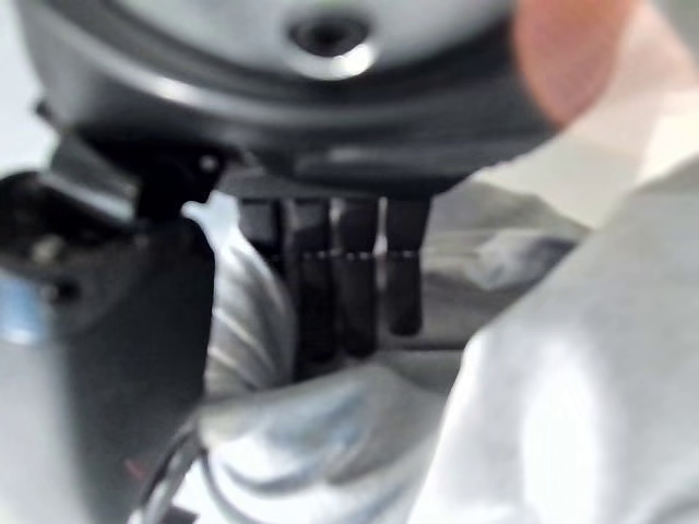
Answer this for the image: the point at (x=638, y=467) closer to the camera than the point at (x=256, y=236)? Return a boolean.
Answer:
True
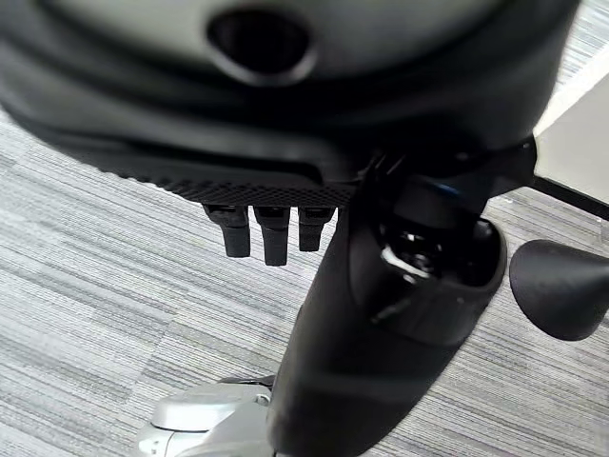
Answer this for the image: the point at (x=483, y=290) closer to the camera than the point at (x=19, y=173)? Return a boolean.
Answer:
True
